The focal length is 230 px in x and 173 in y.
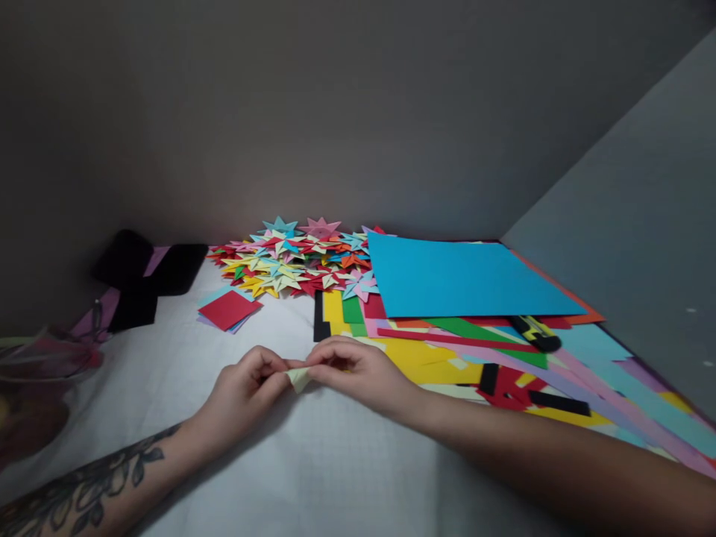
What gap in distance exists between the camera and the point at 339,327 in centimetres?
34.9

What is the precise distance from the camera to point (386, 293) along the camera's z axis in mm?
382

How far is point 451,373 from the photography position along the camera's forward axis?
1.077 feet

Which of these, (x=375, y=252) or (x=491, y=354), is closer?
(x=491, y=354)

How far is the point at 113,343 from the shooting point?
26.6cm

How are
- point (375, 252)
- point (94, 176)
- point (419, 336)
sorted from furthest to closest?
point (94, 176)
point (375, 252)
point (419, 336)

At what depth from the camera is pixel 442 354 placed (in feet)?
1.130

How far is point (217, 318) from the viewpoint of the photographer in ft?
1.055

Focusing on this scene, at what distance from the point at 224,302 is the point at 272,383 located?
0.197 metres

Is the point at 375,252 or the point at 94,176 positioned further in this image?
the point at 94,176

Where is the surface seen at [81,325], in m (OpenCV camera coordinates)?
(-0.419, 0.117, 0.274)

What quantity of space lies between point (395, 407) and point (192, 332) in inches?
11.28

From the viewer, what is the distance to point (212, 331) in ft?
1.014

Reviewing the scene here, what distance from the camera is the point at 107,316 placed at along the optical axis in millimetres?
295

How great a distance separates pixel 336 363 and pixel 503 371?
0.695 ft

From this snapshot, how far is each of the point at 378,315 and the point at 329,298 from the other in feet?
0.275

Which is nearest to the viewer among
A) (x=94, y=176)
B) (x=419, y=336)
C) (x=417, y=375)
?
(x=417, y=375)

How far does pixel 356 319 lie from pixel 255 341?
6.11 inches

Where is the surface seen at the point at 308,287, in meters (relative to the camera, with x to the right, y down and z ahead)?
(-0.086, 0.043, 0.393)

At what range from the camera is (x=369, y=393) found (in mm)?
235

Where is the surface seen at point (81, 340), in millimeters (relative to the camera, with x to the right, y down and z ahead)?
(-394, 139, 257)

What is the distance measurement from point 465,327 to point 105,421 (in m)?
0.474

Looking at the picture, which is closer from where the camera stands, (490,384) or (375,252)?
(490,384)
